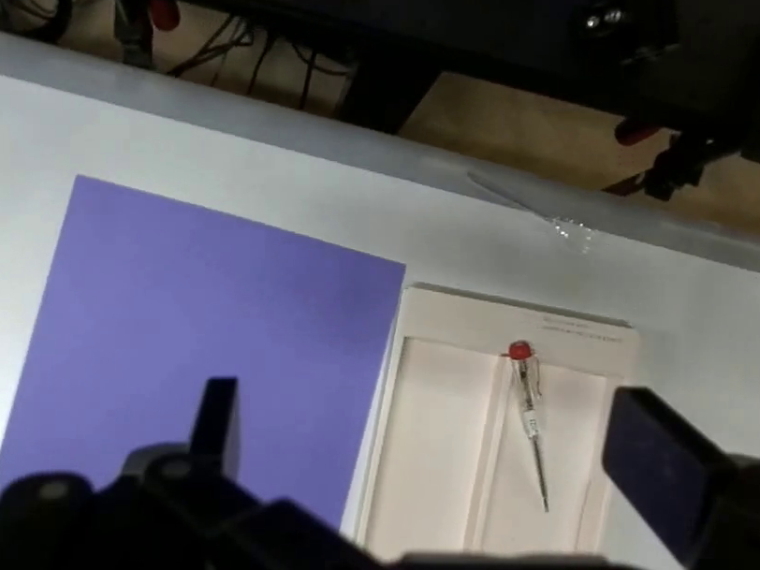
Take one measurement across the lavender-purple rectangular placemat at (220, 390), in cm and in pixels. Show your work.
True size ~ 25.6 cm
Opposite edges: (31, 340), (364, 428)
Apparent size = sqrt((364 - 31)**2 + (428 - 340)**2) = 344 px
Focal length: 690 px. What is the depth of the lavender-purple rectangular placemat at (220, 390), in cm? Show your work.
Distance = focal length * true size / apparent size = 690 * 25.6 / 344 = 51.3 cm
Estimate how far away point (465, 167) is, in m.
0.536
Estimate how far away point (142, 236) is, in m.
0.512
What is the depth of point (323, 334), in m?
0.523
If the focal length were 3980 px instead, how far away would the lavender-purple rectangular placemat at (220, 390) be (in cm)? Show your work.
Distance = focal length * true size / apparent size = 3980 * 25.6 / 344 = 296.2 cm
